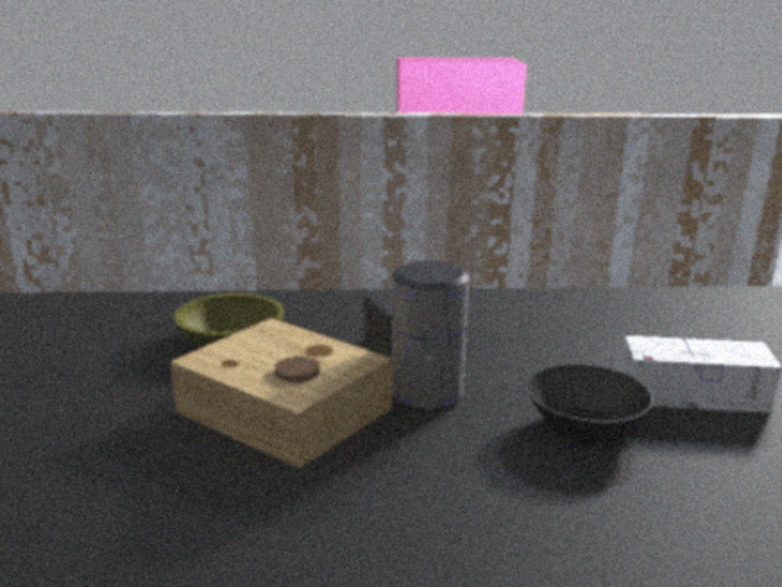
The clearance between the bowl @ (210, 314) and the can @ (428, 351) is 14.3 centimeters.
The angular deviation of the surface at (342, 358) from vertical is 89°.
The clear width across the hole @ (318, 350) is 2.7 centimeters.
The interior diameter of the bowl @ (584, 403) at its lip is 10.3 centimeters.
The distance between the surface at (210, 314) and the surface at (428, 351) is 29.5 centimeters.
